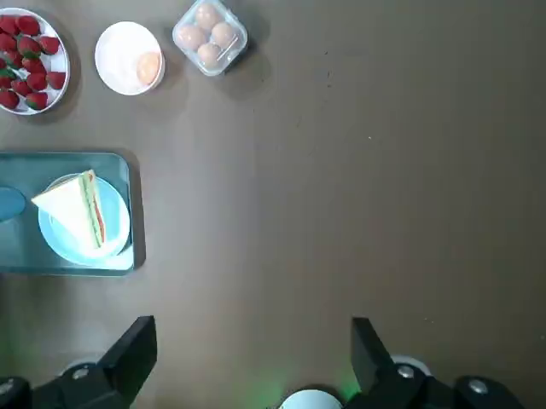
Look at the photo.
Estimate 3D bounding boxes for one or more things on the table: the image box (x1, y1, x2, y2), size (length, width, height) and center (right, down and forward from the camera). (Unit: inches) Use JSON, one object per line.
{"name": "white bowl", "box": [95, 21, 166, 95], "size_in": [4.7, 4.5, 1.4], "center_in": [-9.8, -10.0, 23.0]}

